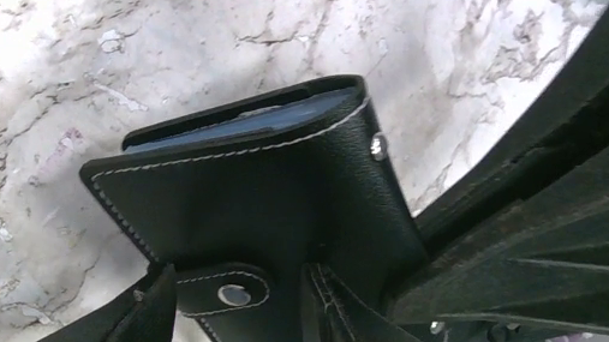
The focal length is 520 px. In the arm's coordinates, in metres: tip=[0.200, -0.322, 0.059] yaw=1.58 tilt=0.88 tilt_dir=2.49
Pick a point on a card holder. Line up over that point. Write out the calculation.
Card holder: pixel (249, 190)
Going straight down, the gripper lands at: (237, 274)
Gap right in the image ≈ -0.009 m (measured parallel to the ground, though from here the point appears right of the landing spot)
Gap up in the image ≈ 0.027 m
Image right, in the arm's axes = (cos(yaw), sin(yaw)) = (cos(1.58), sin(1.58)) = (-0.009, 1.000)
Image up, in the arm's axes = (-sin(yaw), cos(yaw)) = (-1.000, -0.009)
Move = gap right × image right + gap up × image up = -0.009 × (-0.009, 1.000) + 0.027 × (-1.000, -0.009) = (-0.027, -0.009) m
Target = tip + move = (0.200, -0.322) + (-0.027, -0.009) = (0.173, -0.331) m
Length of the move = √((-0.027)² + (-0.009)²) = 0.028 m
Lined up already (within 0.02 m)? 0.028 ≥ 0.02, so no
